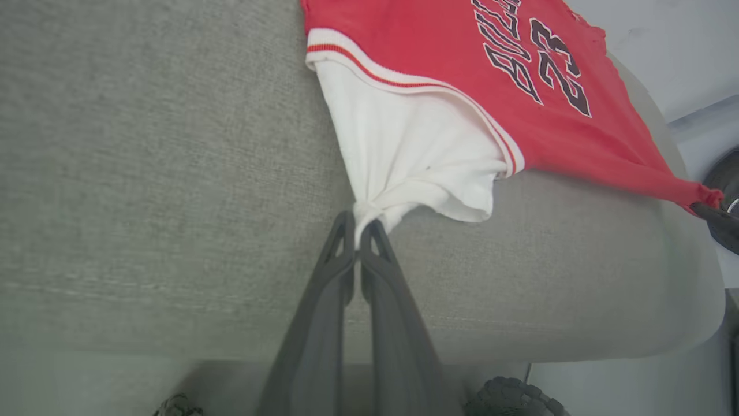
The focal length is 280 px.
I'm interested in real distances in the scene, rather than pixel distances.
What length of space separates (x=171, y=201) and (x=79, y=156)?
36mm

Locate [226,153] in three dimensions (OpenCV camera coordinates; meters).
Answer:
(-0.065, -0.020, 0.127)

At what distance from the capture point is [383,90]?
152mm

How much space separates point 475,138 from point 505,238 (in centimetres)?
7.5

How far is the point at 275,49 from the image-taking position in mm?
145

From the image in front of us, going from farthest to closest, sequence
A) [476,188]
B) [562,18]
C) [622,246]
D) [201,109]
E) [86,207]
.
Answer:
[562,18]
[622,246]
[476,188]
[201,109]
[86,207]

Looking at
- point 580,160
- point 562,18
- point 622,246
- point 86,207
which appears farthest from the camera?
point 562,18

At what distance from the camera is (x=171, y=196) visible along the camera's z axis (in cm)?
11.6

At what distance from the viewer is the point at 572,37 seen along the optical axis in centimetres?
32.7

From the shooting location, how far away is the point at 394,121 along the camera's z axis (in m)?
0.148

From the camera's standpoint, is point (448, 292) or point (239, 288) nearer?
point (239, 288)

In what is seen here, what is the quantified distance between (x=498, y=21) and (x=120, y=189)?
0.296 metres

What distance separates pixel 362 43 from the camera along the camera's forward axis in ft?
0.501

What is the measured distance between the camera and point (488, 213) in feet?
0.570

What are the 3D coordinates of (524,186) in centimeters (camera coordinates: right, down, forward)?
(11.6, -0.9, 21.0)

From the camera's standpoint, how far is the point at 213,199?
123mm

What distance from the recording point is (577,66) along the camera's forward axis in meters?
0.303

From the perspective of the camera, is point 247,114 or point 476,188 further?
point 476,188

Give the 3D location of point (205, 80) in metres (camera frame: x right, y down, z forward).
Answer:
(-0.076, -0.054, 0.128)

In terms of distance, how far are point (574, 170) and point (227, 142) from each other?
250 mm

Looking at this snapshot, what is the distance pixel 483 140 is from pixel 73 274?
0.206 meters

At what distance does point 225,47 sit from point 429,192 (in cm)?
12.3

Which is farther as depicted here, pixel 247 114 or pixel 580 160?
pixel 580 160
